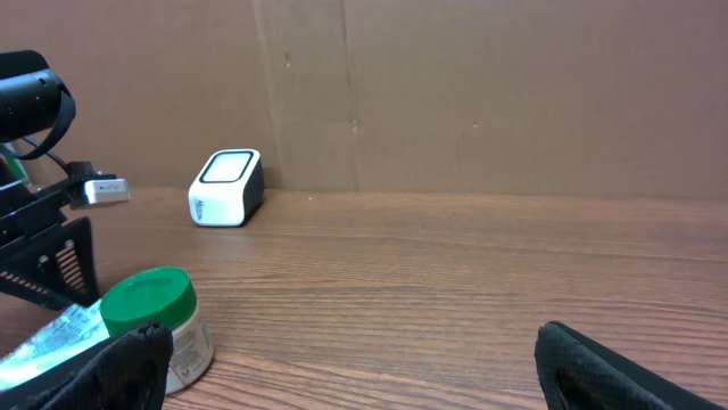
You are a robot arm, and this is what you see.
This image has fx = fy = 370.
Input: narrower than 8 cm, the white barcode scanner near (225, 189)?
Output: No
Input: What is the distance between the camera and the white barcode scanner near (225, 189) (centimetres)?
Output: Somewhere near 54.9 cm.
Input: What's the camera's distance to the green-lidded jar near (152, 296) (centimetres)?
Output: Maybe 28.6 cm.
